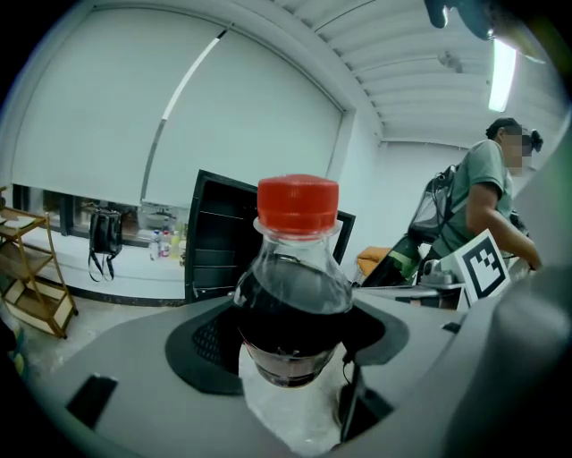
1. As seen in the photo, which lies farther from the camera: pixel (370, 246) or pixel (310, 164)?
Pixel (370, 246), I'd say.
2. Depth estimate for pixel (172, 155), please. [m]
Its depth is about 0.72 meters.
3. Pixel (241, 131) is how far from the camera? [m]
Roughly 0.94 meters from the viewpoint.
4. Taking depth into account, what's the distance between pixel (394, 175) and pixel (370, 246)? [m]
Straight line: 1.24 meters.
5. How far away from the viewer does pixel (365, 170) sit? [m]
Approximately 1.79 meters.
